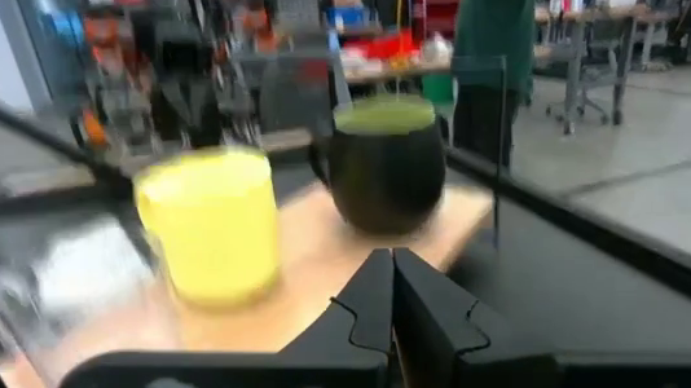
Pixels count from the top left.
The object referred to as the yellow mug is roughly 12 centimeters long.
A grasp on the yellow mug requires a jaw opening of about 8 centimeters.
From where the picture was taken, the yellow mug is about 26 centimeters away.
